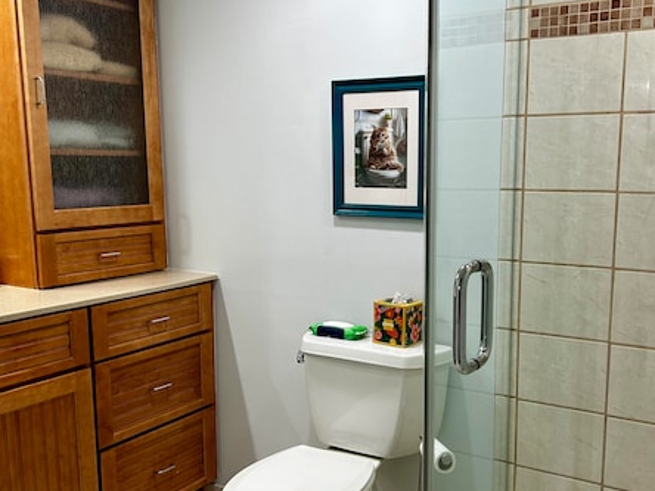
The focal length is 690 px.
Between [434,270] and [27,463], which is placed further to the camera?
[27,463]

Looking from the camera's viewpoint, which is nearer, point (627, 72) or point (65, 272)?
point (627, 72)

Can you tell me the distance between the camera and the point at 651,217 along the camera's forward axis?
166cm

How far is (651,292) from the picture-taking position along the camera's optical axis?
1.67 metres

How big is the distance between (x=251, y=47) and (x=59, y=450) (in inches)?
55.9

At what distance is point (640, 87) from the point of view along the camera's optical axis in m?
1.64

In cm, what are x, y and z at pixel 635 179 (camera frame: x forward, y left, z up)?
(167, -76, 17)

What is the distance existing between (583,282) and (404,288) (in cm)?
58

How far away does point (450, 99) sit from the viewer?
1.39 m

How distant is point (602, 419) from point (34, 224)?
179 centimetres

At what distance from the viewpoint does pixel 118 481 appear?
2.26m

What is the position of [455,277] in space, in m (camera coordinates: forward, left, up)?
(1.45, -0.27, -0.07)

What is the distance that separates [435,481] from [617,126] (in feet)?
3.18

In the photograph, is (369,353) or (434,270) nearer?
(434,270)

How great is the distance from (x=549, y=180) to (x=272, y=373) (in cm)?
123

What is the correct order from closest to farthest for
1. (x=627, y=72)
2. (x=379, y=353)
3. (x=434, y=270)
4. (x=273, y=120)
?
(x=434, y=270) → (x=627, y=72) → (x=379, y=353) → (x=273, y=120)

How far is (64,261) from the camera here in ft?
7.65

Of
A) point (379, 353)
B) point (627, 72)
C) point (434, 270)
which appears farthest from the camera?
point (379, 353)

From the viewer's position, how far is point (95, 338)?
2.16 meters

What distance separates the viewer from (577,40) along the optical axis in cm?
172

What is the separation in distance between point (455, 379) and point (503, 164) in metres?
0.62

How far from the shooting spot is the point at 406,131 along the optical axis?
2.09 m

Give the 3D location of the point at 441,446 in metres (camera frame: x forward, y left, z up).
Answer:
(1.46, -0.25, -0.43)
